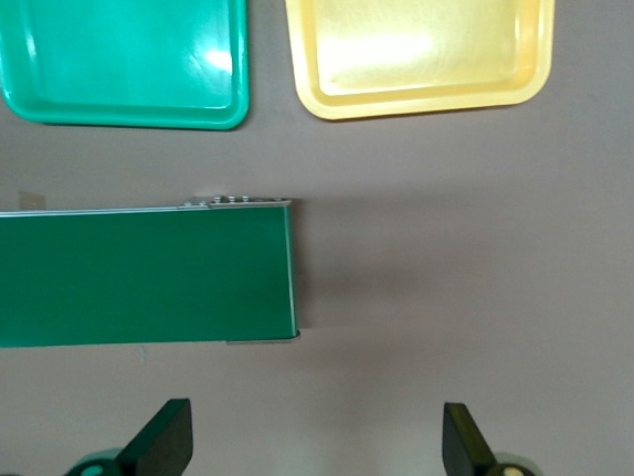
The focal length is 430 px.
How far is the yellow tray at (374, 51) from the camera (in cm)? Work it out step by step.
Actual size: about 26.5 cm
Edges: (293, 54), (550, 54)
Apparent size = 550 - 293 = 257 px
Distance from the camera = focal length * actual size / apparent size = 430 * 26.5 / 257 = 44.3 cm
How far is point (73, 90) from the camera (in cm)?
45.7
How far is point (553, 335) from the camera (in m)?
0.562
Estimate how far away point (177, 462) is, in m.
0.138
